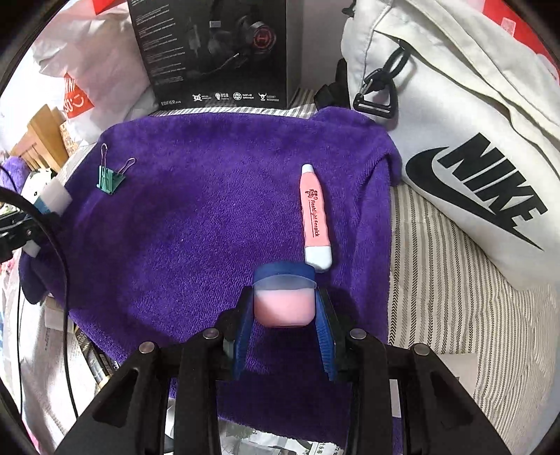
Of the pink marker-like tube and the black headset box, which has the smaller depth?

The pink marker-like tube.

Of the teal binder clip and the blue lid, which has the smaller depth?

The blue lid.

Do you know how wide the pink marker-like tube is?

About 1.5 cm.

